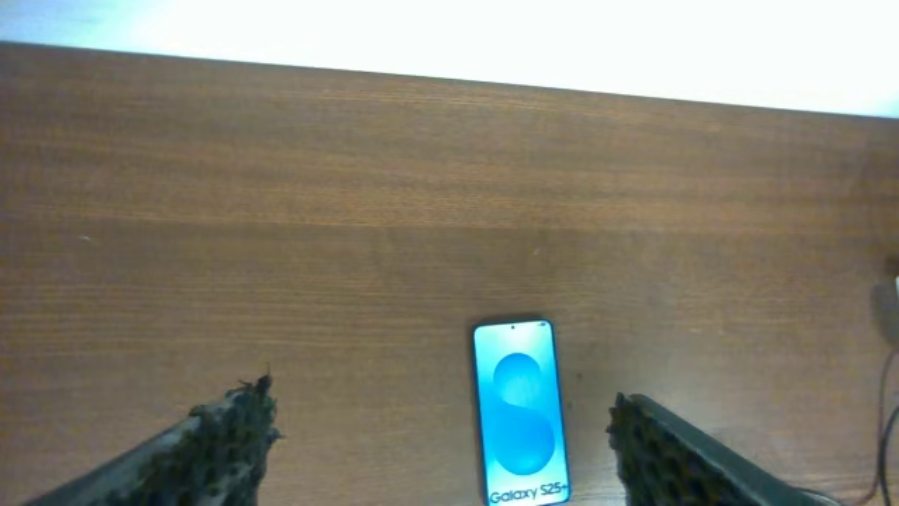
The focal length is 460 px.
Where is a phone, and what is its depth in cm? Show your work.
Location: (516, 371)
Opposite edges: (479, 417), (560, 410)
Span in the image = √((560 - 479)² + (417 - 410)²) = 81 px
Physical span ≈ 7.3 cm
Distance from the camera = focal length × physical span / span in the image = 460 × 7.3 / 81 = 41.5 cm
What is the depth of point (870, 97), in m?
0.511
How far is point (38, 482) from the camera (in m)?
0.329
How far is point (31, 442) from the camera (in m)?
0.332
